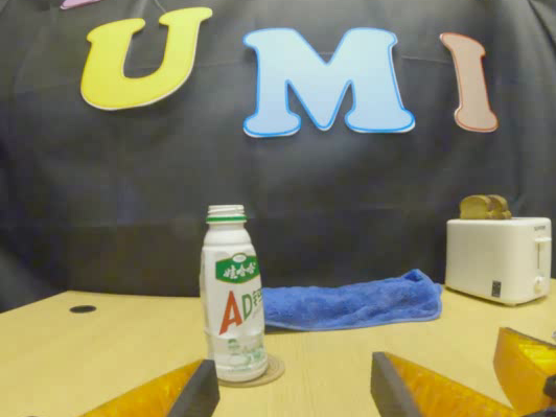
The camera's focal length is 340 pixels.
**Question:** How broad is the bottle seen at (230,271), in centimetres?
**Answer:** 6.2 centimetres.

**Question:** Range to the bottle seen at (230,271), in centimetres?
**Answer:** 31.6 centimetres.

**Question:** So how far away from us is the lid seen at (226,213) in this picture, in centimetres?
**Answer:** 33.4 centimetres.

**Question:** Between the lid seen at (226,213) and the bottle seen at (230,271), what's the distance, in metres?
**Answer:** 0.065 metres.

